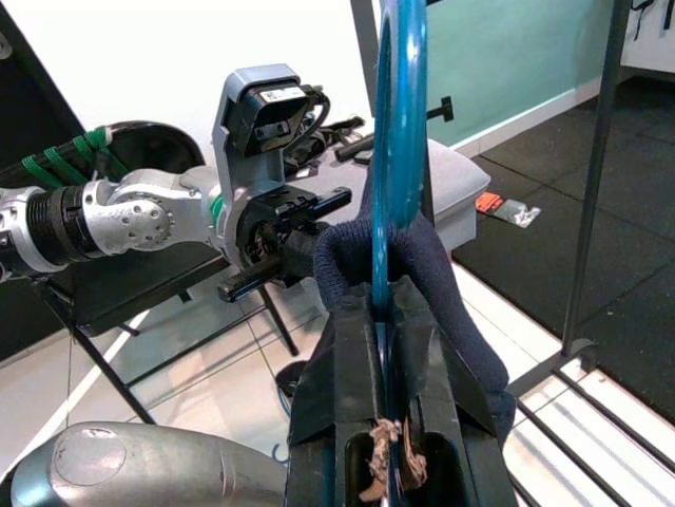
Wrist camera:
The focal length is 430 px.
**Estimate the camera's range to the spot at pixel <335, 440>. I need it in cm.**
6.2 centimetres

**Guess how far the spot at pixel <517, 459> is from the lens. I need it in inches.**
31.6 inches

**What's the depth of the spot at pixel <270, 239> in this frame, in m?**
0.259 metres

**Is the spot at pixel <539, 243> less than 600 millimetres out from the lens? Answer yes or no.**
No

